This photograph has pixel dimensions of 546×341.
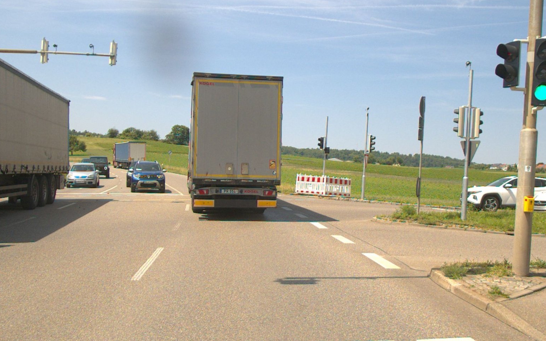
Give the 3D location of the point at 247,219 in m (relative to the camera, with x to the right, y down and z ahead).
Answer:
(-0.75, 1.39, 16.71)

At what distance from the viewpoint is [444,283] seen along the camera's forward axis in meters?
7.64

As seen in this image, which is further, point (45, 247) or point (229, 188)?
point (229, 188)

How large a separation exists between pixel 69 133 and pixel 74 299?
18257 millimetres

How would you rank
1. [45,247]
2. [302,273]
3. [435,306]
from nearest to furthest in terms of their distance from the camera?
[435,306] → [302,273] → [45,247]

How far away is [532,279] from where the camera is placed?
24.8ft

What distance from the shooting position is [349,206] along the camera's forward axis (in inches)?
947

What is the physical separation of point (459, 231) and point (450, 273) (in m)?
8.02

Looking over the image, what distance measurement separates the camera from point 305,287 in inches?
292

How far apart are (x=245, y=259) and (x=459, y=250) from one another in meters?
4.49

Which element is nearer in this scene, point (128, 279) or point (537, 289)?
point (537, 289)

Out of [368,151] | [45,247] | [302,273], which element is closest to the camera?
[302,273]

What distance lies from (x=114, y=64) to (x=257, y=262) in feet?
51.3

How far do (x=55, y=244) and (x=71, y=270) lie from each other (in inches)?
110

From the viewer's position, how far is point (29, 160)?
17.3m

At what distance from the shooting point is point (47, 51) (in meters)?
22.4

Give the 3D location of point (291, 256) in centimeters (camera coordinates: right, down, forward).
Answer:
(33, 144, 1002)

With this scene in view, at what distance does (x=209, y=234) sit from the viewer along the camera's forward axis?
42.7 feet

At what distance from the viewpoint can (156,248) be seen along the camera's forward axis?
1062cm

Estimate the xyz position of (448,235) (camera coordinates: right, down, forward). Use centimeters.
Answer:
(436, 153, 1418)

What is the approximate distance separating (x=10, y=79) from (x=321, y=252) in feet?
33.2

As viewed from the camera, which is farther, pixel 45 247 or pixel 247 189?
pixel 247 189

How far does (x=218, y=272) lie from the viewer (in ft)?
27.4
